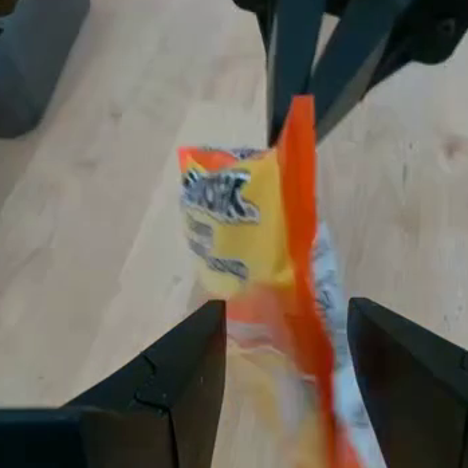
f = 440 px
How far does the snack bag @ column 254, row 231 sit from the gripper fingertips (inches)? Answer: 1.0 in
